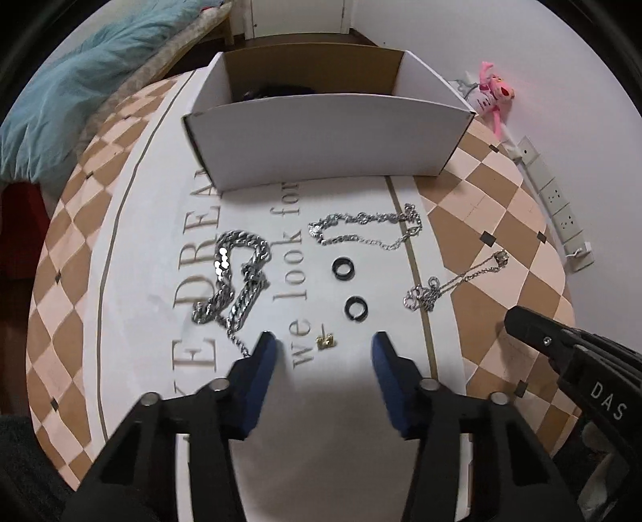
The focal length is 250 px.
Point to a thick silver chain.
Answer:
(235, 277)

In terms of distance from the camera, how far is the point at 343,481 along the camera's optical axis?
101 millimetres

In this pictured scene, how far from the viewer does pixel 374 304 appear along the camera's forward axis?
0.459ft

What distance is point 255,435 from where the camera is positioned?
0.11 metres

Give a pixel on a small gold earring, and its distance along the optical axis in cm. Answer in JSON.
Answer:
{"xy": [326, 341], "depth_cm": 13.1}

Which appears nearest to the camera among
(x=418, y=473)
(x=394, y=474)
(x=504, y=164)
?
(x=418, y=473)

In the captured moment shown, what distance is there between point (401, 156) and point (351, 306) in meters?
0.11

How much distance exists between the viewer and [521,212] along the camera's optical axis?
178mm

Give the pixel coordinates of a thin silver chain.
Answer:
[367,229]

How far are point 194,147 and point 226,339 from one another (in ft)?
0.37

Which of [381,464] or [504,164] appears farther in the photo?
[504,164]

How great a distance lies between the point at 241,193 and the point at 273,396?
133 millimetres

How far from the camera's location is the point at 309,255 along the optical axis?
148 mm

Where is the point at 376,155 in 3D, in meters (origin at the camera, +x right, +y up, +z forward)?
(0.037, 0.081, 0.154)

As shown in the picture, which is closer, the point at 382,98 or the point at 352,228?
the point at 382,98

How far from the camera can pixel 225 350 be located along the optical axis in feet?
0.41

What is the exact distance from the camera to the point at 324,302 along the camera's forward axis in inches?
5.45

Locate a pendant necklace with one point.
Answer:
(450,283)

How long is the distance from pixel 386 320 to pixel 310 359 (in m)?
0.05

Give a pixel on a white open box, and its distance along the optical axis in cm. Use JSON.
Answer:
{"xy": [321, 137], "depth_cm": 13.2}

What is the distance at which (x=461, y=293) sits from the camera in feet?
0.48

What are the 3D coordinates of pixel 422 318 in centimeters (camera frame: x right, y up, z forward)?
(6.0, -2.7, 13.8)
